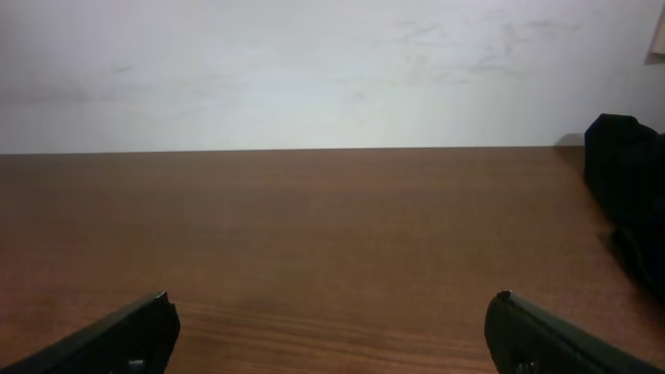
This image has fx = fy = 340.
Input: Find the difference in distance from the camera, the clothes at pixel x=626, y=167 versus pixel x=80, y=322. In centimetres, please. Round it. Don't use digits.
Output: nine centimetres
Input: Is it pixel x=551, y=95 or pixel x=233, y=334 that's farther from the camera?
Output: pixel x=551, y=95
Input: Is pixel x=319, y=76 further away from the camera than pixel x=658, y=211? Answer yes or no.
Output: yes
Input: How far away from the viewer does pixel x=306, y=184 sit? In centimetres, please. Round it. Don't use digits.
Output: fifty-three centimetres
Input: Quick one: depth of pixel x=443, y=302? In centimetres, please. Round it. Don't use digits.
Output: thirty-one centimetres
